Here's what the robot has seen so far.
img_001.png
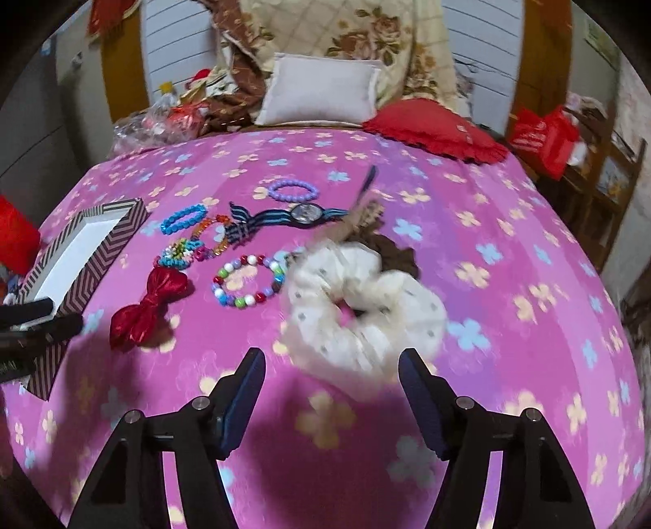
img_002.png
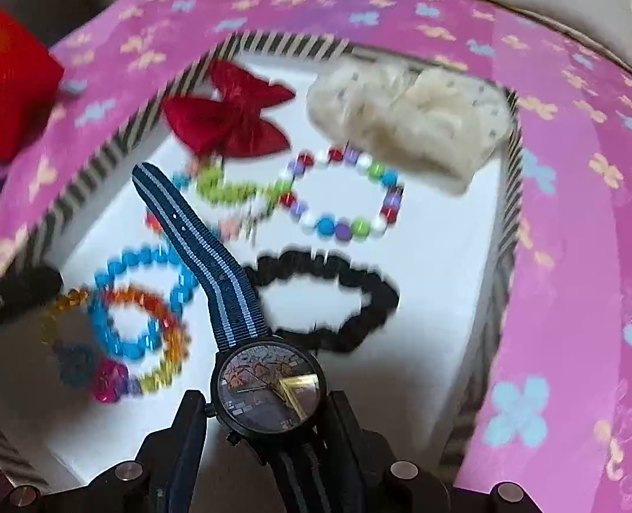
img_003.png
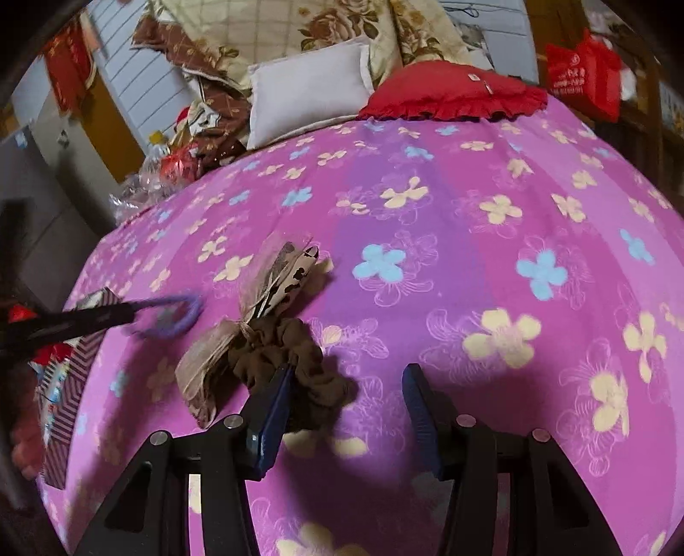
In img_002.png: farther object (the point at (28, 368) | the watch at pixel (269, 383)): the point at (28, 368)
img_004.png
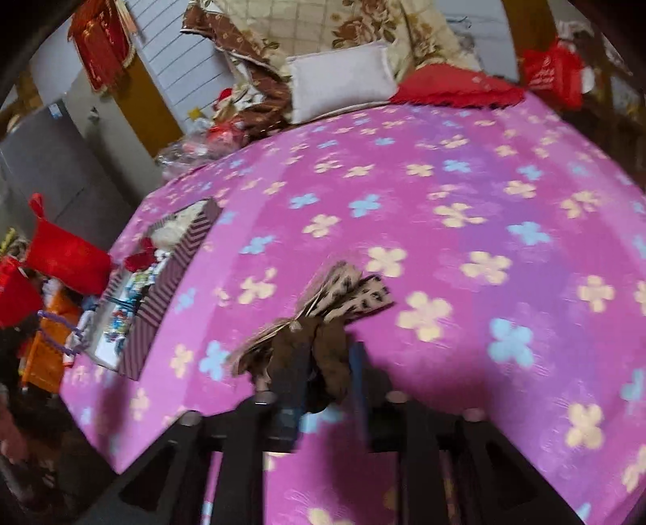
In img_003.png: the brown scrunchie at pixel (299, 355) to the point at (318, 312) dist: 5.2 cm
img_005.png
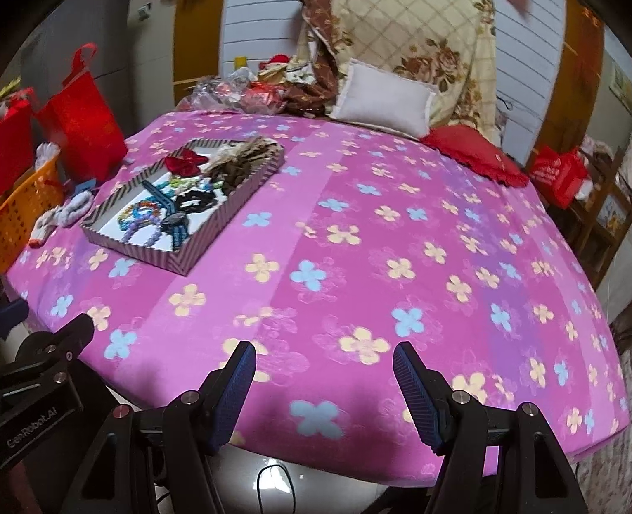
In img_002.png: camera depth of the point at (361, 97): 19.9 cm
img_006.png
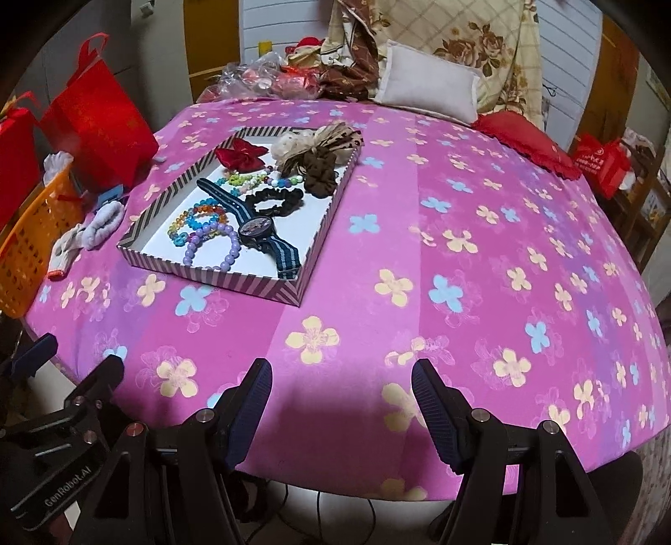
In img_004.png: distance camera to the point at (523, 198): 20.7 cm
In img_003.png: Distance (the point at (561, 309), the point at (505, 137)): 27.5 cm
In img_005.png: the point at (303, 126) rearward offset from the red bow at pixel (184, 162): 29.2 cm
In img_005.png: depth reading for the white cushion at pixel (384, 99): 90.5 cm
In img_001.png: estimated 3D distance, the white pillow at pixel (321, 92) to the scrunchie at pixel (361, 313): 85.0 cm
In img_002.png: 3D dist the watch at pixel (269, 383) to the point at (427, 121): 15.9 cm
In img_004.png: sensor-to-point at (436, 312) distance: 17.5 cm
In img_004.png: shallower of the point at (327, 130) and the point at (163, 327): the point at (163, 327)
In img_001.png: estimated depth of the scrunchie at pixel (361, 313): 19.3 cm
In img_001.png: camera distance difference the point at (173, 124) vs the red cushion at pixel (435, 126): 16.3 cm
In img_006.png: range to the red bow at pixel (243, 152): 34.9 cm
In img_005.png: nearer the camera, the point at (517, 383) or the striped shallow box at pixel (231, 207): the point at (517, 383)
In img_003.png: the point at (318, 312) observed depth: 17.2 cm
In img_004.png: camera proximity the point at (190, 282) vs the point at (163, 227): the point at (190, 282)
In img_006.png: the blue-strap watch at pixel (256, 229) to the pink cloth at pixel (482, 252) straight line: 26.0 cm
